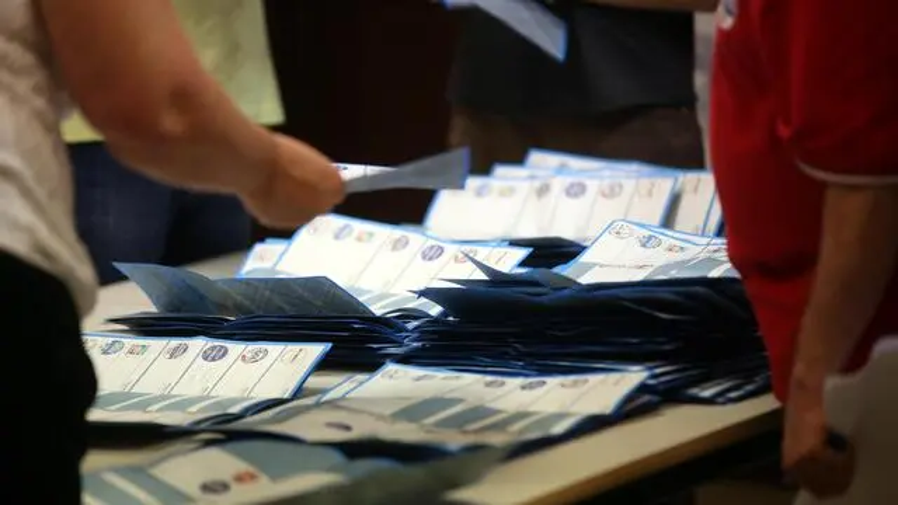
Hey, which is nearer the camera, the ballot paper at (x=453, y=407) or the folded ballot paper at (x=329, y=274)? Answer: The ballot paper.
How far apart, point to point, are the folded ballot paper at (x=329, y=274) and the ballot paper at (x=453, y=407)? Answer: About 55.5 cm.
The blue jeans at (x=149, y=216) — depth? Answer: About 236.6 cm.
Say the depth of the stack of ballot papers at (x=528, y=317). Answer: About 183.0 cm.
